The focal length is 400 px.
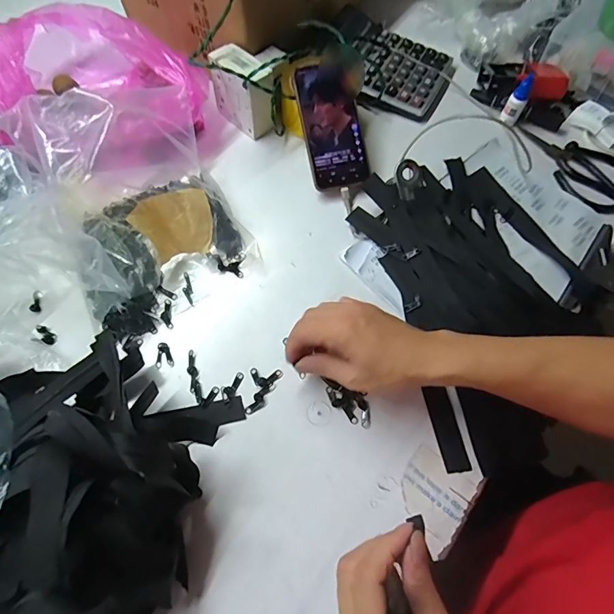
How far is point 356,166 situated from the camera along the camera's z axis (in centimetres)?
52.7

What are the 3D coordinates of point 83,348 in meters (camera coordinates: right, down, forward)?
(-0.239, 0.045, 0.433)

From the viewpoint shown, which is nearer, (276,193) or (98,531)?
(98,531)

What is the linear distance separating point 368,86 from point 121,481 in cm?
59.6

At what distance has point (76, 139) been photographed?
433mm

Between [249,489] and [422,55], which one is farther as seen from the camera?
[422,55]

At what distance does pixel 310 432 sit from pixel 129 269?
0.254 metres

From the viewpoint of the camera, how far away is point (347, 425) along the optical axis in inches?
16.05

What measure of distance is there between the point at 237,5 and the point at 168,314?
402mm

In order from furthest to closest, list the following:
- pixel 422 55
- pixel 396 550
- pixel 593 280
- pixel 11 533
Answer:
pixel 422 55
pixel 593 280
pixel 11 533
pixel 396 550

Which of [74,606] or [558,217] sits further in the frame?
[558,217]

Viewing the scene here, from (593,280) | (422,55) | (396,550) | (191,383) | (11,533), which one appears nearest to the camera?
(396,550)

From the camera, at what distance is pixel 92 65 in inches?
25.24

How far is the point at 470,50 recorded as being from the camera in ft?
2.126

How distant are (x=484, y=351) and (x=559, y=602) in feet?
0.730

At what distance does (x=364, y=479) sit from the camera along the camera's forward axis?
0.387m

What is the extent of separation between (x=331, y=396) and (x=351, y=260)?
6.55 inches

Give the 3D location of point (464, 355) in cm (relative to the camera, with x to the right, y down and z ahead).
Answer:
(13.1, 4.1, 33.7)

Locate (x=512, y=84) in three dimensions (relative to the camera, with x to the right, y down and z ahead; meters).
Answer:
(0.293, -0.318, 0.579)

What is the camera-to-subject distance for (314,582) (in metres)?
0.350

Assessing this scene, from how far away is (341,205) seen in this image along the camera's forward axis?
52.9 cm

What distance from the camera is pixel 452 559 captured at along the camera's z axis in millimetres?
430

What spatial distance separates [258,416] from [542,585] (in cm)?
30.0
